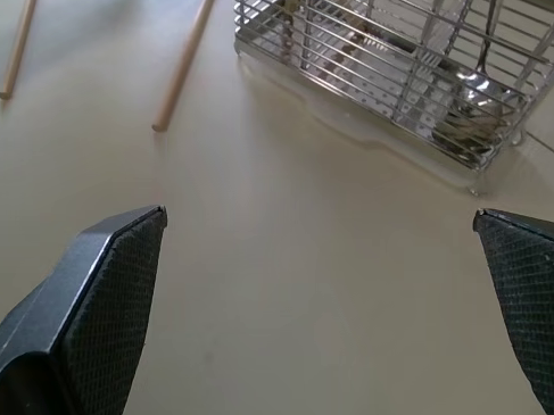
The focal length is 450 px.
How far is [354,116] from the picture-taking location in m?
0.319

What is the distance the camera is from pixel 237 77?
0.344 meters

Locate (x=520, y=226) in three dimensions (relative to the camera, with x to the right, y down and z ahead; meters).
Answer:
(0.046, 0.004, 0.087)

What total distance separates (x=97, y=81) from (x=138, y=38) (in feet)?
0.195

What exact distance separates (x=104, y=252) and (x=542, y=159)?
0.316 metres

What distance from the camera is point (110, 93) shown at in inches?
12.93

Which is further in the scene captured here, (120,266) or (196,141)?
(196,141)

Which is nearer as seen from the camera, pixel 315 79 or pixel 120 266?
pixel 120 266

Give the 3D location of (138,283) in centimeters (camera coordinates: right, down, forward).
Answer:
(-2.6, 1.4, 8.2)

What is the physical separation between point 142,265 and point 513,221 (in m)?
0.073

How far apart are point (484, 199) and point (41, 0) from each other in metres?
0.408

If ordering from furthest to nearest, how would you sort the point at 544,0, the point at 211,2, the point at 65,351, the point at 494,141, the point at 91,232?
the point at 211,2, the point at 494,141, the point at 544,0, the point at 91,232, the point at 65,351

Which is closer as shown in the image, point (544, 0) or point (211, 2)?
point (544, 0)

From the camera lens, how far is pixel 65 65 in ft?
1.131

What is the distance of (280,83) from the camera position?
0.341 m

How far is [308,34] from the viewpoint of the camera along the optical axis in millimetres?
317

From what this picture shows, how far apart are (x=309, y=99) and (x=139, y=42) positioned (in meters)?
0.154

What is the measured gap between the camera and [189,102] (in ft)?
1.070

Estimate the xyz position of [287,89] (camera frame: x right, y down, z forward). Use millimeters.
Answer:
(8, -90, 338)

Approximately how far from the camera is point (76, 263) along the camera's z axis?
0.223ft

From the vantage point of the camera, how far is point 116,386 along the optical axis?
70mm

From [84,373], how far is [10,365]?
0.010 m

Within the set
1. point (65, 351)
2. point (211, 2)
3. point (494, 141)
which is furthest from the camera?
point (211, 2)
